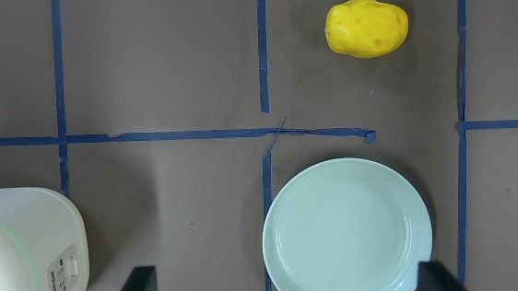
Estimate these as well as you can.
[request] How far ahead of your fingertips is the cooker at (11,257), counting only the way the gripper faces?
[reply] 7.6in
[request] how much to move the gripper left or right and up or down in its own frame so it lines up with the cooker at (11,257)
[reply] 8.5in to the left and 3.0in down
